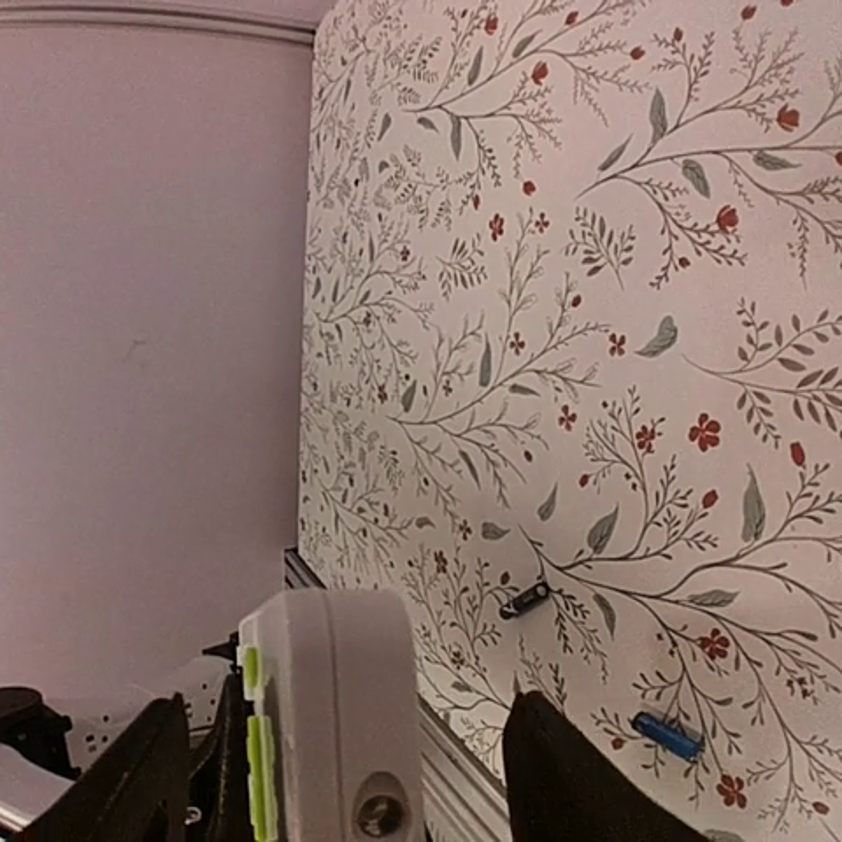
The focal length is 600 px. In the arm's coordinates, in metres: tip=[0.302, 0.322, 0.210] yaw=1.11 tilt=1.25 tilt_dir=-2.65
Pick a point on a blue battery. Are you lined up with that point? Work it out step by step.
Blue battery: pixel (644, 723)
Going straight down, the gripper lands at: (832, 578)
Gap right in the picture: about -0.096 m
Gap up in the picture: about -0.077 m
Picture right, in the arm's axes = (cos(yaw), sin(yaw)) = (cos(1.11), sin(1.11)) = (0.445, 0.896)
Picture up, in the arm's axes = (-sin(yaw), cos(yaw)) = (-0.896, 0.445)
Move = gap right * picture right + gap up * picture up = -0.096 * (0.445, 0.896) + (-0.077) * (-0.896, 0.445) = (0.026, -0.120) m
New position = tip + move = (0.302, 0.322) + (0.026, -0.120) = (0.328, 0.202) m
Distance to move = sqrt(0.026^2 + (-0.120)^2) = 0.123 m
Lined up (within 0.02 m)? 0.123 >= 0.02, so no
